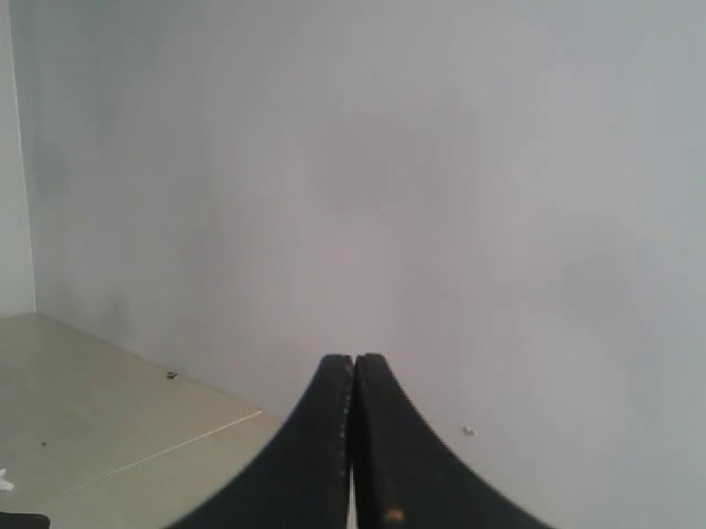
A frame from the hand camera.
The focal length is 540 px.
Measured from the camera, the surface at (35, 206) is 1.42 metres away.
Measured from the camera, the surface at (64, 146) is 1.26 metres away.
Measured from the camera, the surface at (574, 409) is 0.68 metres away.
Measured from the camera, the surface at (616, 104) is 0.58 metres away.
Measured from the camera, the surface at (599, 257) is 0.62 metres away.
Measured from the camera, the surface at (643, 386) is 0.62 metres away.
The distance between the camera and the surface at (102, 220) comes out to 1.24 metres.
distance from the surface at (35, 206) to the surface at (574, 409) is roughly 1.35 metres
